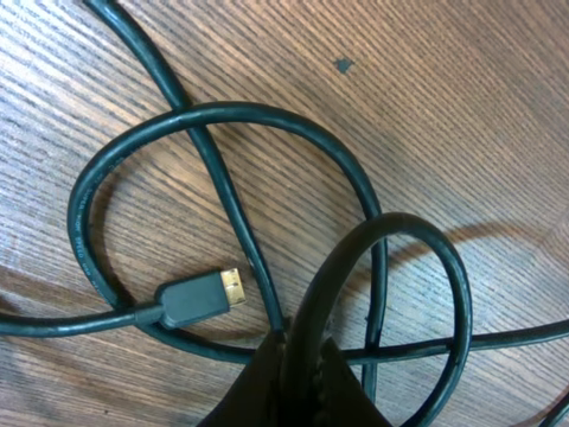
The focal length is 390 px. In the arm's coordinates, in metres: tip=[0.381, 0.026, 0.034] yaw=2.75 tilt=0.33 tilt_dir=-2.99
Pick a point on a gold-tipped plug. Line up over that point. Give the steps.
Gold-tipped plug: at (203, 295)
Spot straight below the gripper: (268, 277)
Offset right in the picture: about -0.022 m
Offset up in the picture: about -0.002 m
Picture right, in the arm's axes = (cos(yaw), sin(yaw)) = (cos(2.75), sin(2.75)) = (-0.924, 0.382)
Picture up, in the arm's axes = (-sin(yaw), cos(yaw)) = (-0.382, -0.924)
Move = offset right * picture right + offset up * picture up = -0.022 * (-0.924, 0.382) + (-0.002) * (-0.382, -0.924) = (0.021, -0.007) m
Target = tip + move = (0.381, 0.026) + (0.021, -0.007) = (0.402, 0.019) m
Length of the move = sqrt(0.021^2 + (-0.007)^2) = 0.022 m
Lined up before moving (within 0.02 m)? 0.022 >= 0.02, so no
